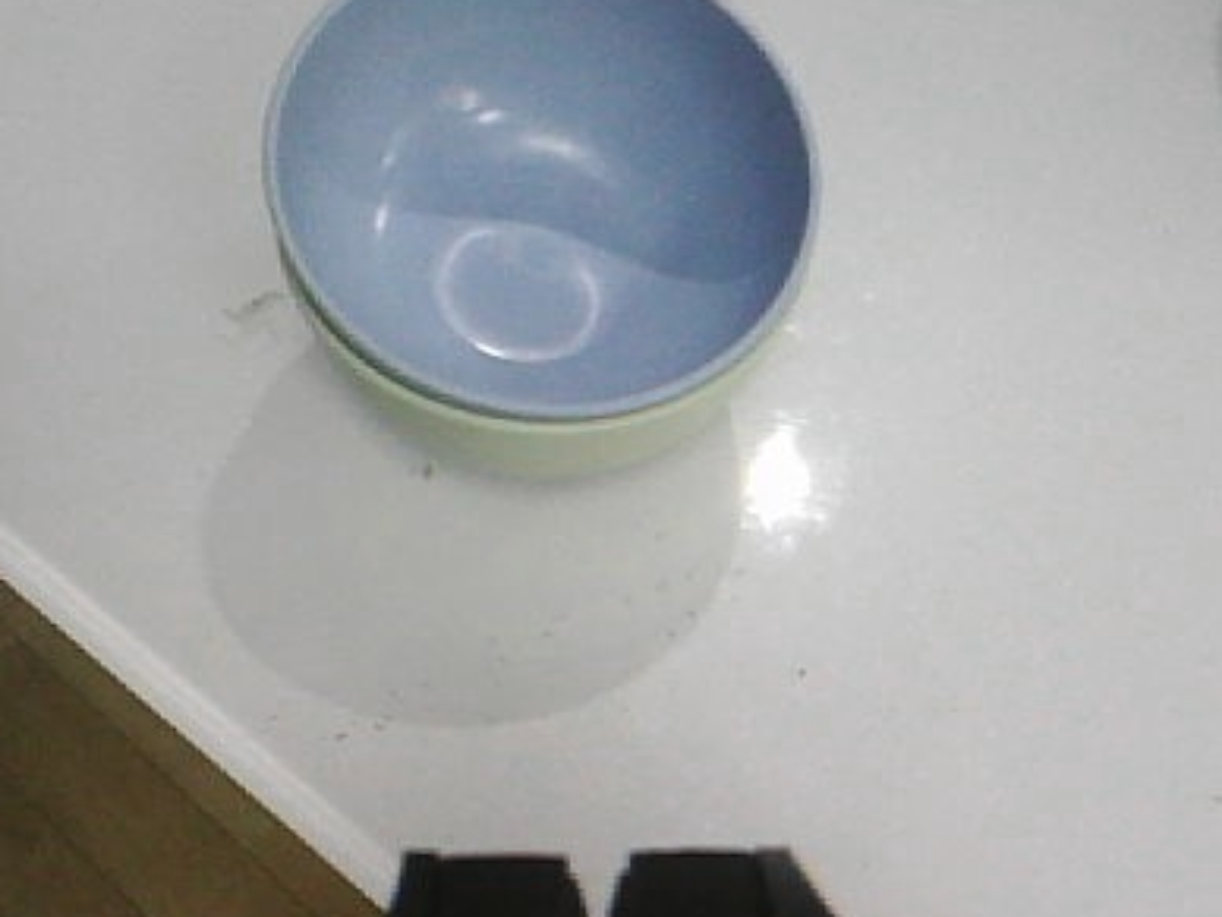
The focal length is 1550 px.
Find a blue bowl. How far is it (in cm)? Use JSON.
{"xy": [540, 159], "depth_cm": 43.2}
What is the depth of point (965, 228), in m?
0.468
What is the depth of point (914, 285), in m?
0.456
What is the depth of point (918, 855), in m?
0.370
